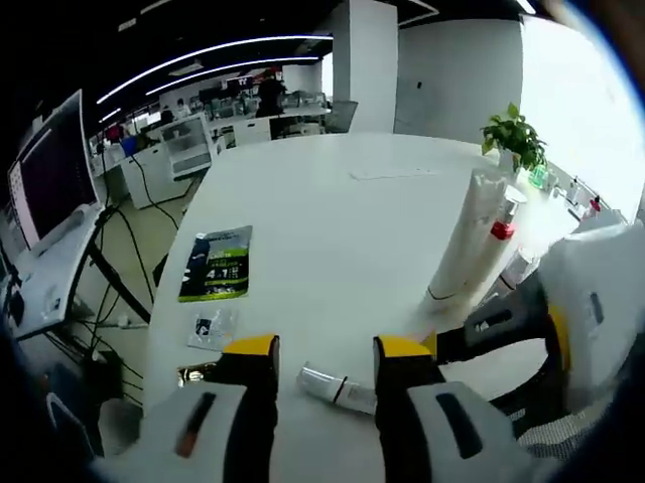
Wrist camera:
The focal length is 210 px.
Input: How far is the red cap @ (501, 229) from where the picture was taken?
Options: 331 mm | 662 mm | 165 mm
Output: 165 mm
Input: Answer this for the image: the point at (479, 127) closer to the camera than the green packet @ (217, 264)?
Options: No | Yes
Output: No
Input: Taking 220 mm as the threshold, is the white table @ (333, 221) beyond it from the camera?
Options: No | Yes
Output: Yes
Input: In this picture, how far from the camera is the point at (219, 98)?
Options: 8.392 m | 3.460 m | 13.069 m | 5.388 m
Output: 3.460 m
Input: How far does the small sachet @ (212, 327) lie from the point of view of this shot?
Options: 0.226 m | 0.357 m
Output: 0.226 m
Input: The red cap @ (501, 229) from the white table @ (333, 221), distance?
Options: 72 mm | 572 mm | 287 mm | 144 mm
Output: 287 mm
